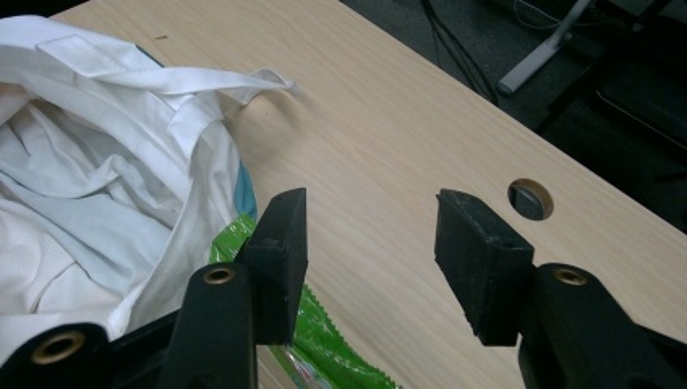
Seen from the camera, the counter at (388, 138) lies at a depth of 38.1 centimeters.
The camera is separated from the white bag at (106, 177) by 29.9 centimeters.
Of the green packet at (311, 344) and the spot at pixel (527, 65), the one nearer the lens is the green packet at (311, 344).
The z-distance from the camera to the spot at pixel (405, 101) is 41.0 centimeters.
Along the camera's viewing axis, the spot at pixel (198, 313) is 5.8 centimeters out.
